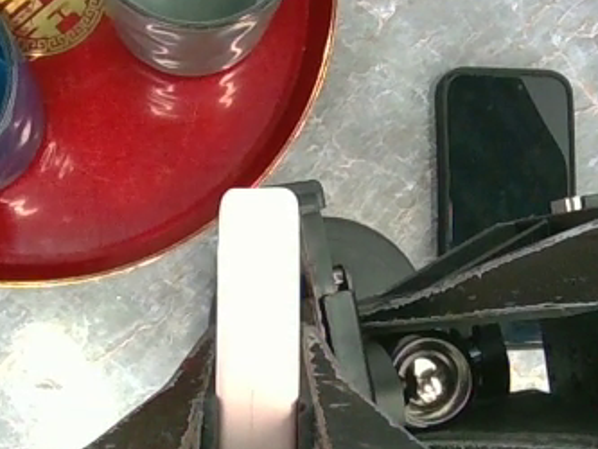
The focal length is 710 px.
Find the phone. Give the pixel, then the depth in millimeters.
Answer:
(259,410), 99 millimeters

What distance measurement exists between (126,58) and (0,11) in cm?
6.6

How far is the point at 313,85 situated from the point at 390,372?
0.204 metres

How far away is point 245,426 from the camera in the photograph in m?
0.089

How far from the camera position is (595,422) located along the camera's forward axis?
176 millimetres

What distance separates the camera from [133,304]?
35.5 cm

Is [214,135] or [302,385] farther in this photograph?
[214,135]

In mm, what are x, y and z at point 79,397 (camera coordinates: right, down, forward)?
(-111, 87, 347)

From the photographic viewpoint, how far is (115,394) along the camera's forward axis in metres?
0.350

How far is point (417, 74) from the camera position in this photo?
1.276 feet

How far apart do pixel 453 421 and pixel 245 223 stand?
105 millimetres

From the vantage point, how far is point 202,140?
14.25 inches

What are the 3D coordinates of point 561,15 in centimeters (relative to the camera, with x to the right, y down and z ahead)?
(14.8, -11.8, 40.6)

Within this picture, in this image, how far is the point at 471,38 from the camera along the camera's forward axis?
0.396 meters

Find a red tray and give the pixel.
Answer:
(45,273)

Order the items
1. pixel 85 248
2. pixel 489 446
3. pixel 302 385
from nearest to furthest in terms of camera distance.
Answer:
pixel 302 385
pixel 489 446
pixel 85 248

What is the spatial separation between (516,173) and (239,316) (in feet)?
1.004

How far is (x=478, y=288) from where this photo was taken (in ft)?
0.582

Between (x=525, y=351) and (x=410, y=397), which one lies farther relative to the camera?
(x=525, y=351)
